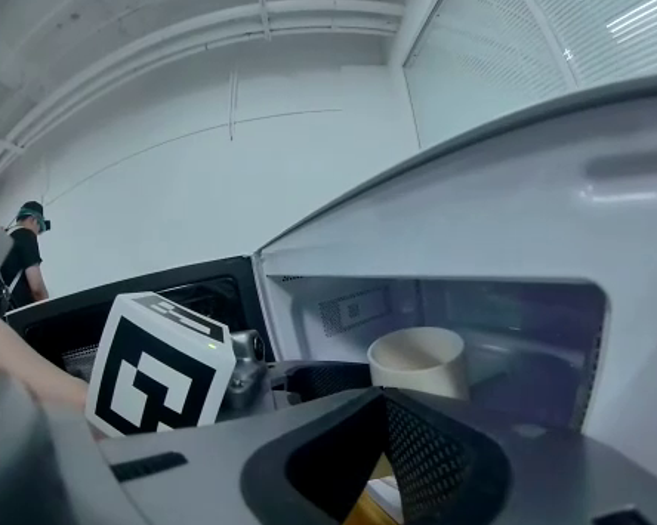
What distance separates the spot at (x=187, y=198) from the camera? Give it in cm. Just the number. -> 174.0
What's the depth of the spot at (x=199, y=178) in this frame? Give it in cm. Just the number. -> 174.6
Am I right that the spot at (x=275, y=371) is closer to the camera than the spot at (x=333, y=200), or not? -> Nope
From this vantage point, how far off is the spot at (x=344, y=198)? Give it in cm. Just the number. -> 8.4
depth of the spot at (x=330, y=138)
Give it in cm. Just the number. -> 175.6
Estimate the distance between the camera and the spot at (x=474, y=343). Give it in cm. Just the number. -> 30.2
Can you estimate how far the spot at (x=199, y=178) is from the spot at (x=344, y=198)? Give it in cm. Just the number. -> 208.5
